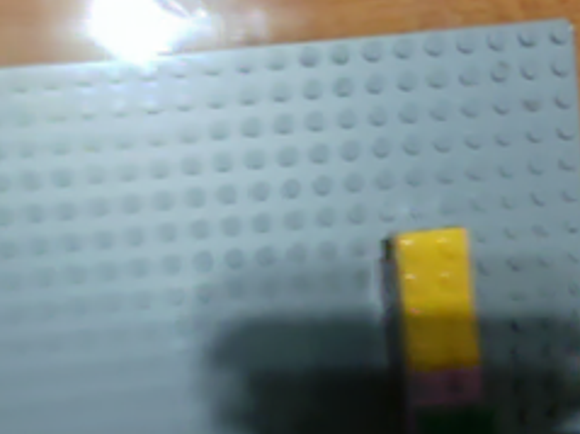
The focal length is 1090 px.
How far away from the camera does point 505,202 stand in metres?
0.278

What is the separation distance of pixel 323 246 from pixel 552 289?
0.195ft

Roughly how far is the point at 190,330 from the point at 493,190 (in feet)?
0.276

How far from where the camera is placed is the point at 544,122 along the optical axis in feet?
0.911

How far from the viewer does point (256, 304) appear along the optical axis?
0.274 meters

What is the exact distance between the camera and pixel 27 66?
0.265 m

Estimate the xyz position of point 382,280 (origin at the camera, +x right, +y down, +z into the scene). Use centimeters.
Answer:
(2.3, 1.6, 27.7)

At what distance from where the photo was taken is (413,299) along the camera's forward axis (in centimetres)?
25.6

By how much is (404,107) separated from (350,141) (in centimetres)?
1.6

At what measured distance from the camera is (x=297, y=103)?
0.273m

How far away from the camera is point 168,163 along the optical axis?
10.63 inches

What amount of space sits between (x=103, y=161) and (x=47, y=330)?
0.044 meters

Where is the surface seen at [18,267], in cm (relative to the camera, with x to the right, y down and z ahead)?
(-6.7, 1.3, 26.8)

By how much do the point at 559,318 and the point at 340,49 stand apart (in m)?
0.088

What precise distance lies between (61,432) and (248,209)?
7.2cm

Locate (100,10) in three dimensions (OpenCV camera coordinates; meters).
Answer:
(-0.046, -0.051, 0.268)

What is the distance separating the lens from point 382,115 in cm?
27.4

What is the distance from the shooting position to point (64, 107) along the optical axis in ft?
0.876
